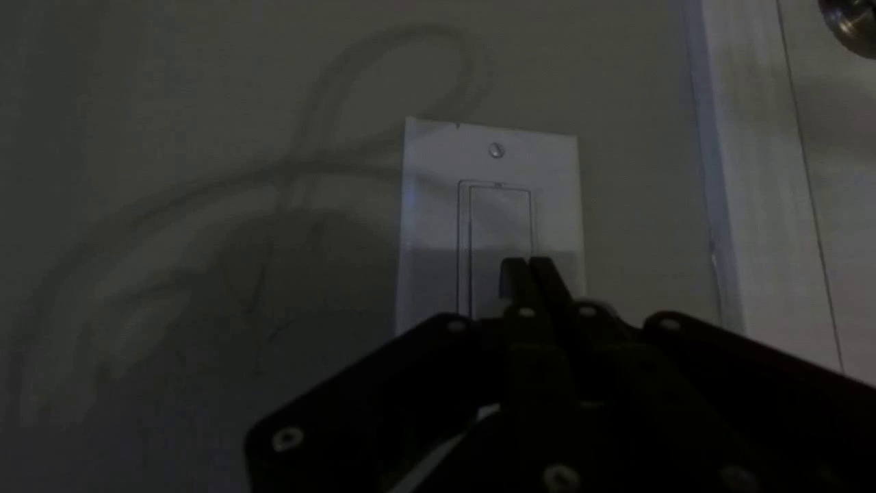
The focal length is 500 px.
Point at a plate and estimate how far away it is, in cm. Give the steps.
Pixel: (435, 198)
Edge pixels: (401, 226), (583, 234)
Apparent size = √((583 - 401)² + (234 - 226)²) = 182 px
Actual size ≈ 8.1 cm
Depth = focal length · actual size / apparent size = 500 · 8.1 / 182 = 22.3 cm
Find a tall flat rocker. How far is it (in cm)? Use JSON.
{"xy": [499, 225], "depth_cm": 21.5}
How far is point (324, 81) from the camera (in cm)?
21.7
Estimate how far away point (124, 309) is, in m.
0.18
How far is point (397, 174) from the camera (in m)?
0.21
